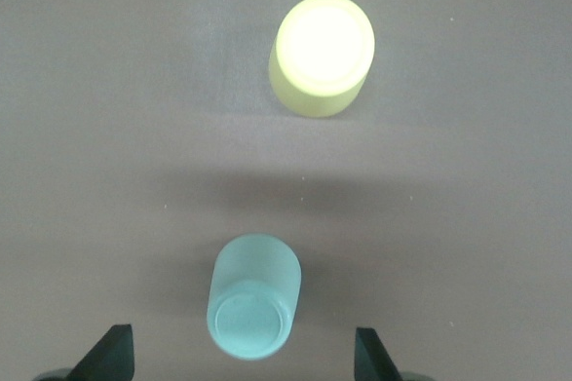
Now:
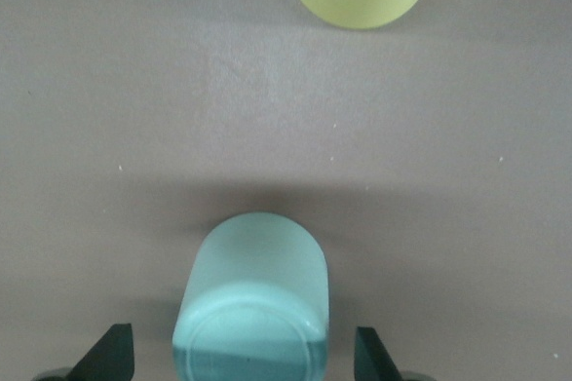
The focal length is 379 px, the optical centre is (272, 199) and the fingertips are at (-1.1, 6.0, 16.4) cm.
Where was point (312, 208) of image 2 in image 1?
[291, 230]
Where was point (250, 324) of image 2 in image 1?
[249, 304]
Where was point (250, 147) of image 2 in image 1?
[249, 192]
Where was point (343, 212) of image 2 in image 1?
[311, 233]
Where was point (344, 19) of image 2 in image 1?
[307, 113]
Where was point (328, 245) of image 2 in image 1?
[301, 253]
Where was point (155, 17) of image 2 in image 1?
[186, 111]
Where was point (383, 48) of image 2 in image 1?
[334, 128]
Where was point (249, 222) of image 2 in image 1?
[250, 241]
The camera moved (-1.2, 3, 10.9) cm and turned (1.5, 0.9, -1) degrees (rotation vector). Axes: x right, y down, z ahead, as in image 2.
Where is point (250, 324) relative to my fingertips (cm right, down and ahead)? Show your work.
Match in image 1: (249, 304)
Lens distortion: small, but the parallax is too slight for a reliable depth
Depth by eye ≈ 12.6 cm
Right of the camera = (x - centre x) · depth / focal length = (250 - 272) · 12.6 / 379 = -0.7 cm
Down from the camera = (y - centre y) · depth / focal length = (324 - 199) · 12.6 / 379 = 4.2 cm
From the fingertips = (right, down, depth) - fingertips = (-0.7, 4.2, 12.6) - (-1.1, 6.0, 16.4) = (0.4, -1.8, -3.8) cm
Is that point where the fingertips would close? no
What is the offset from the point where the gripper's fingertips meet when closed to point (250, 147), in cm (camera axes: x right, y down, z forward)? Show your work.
Match in image 1: (249, 192)
Lens distortion: small
With the camera's turn undone = (249, 192) rotated by (-1.5, -0.9, 1) degrees = (243, 201)
Shift in y = 201 - 147 = 54 px
Pixels from centre = 201 - 199 = 2 px
Depth = (focal length · move down - pixels from centre · move ahead) / shift = (379 · 3 - 2 · 10.9) / 54 = (1137 - 21.8) / 54 = 1115.2 / 54 = 20.7 cm
Right of the camera = (x - centre x) · depth / focal length = (250 - 272) · 20.7 / 379 = -1.2 cm
Down from the camera = (y - centre y) · depth / focal length = (147 - 199) · 20.7 / 379 = -2.8 cm
From the fingertips = (right, down, depth) - fingertips = (-1.2, -2.8, 20.7) - (-1.1, 6.0, 16.4) = (-0.1, -8.8, 4.3) cm
Is that point where the fingertips would close? no
